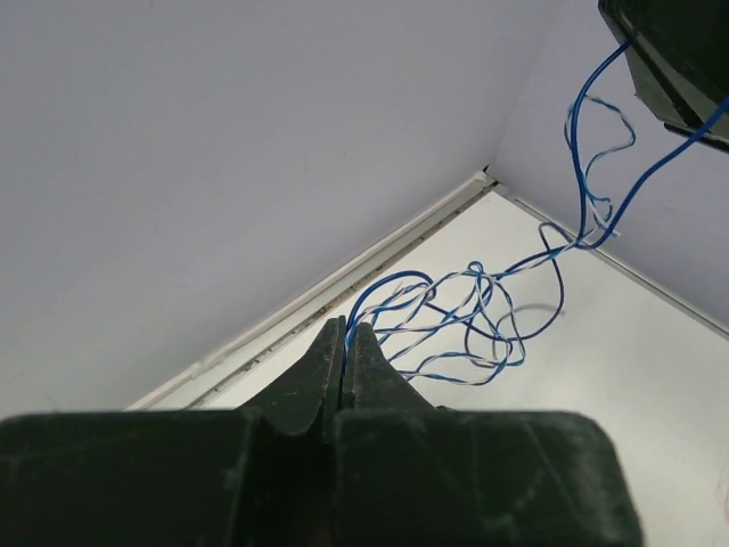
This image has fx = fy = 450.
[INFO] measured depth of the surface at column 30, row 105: 19.5 cm
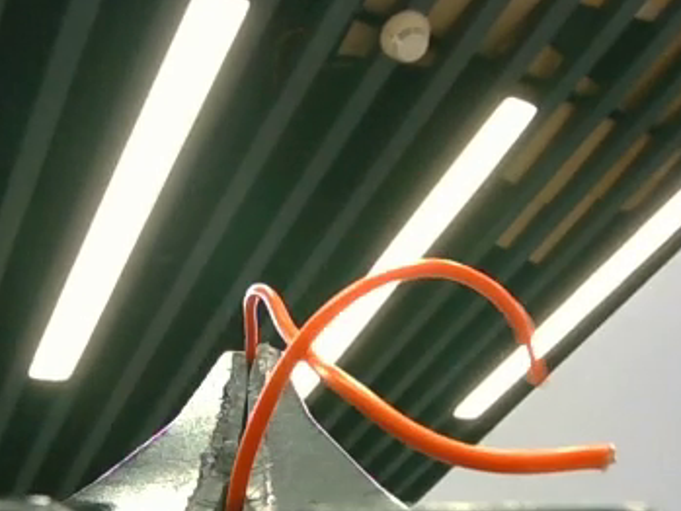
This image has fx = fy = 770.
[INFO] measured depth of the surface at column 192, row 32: 126.7 cm
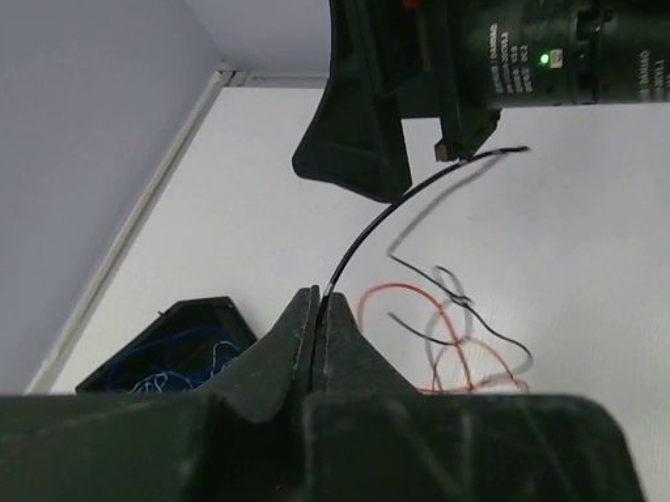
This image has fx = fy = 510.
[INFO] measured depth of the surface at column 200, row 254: 68.0 cm
